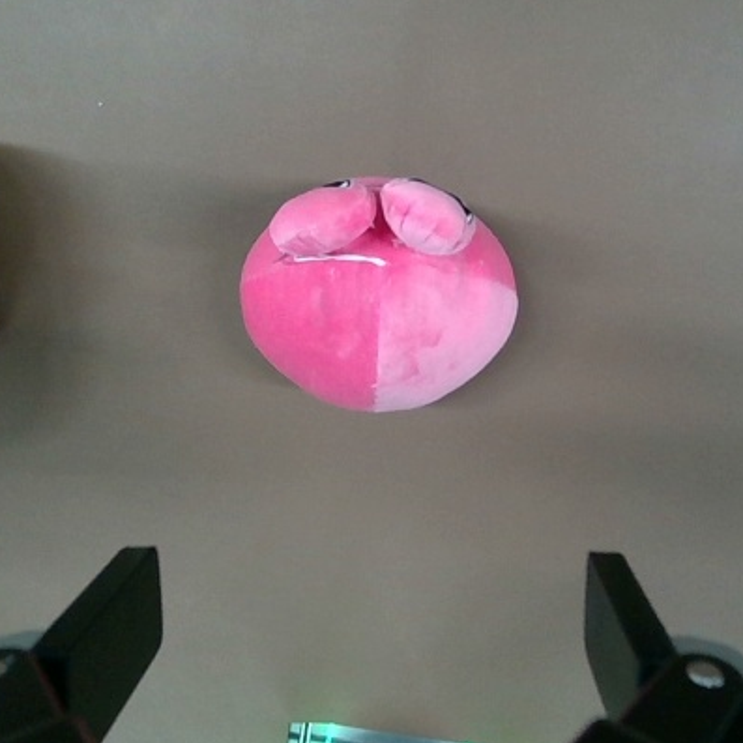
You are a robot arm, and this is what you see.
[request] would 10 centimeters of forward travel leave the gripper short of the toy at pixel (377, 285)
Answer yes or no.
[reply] Yes.
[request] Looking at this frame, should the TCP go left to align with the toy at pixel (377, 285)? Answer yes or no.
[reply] Yes.
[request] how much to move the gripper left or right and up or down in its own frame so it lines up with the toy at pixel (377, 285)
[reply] Left 1.8 centimeters, then up 4.1 centimeters.
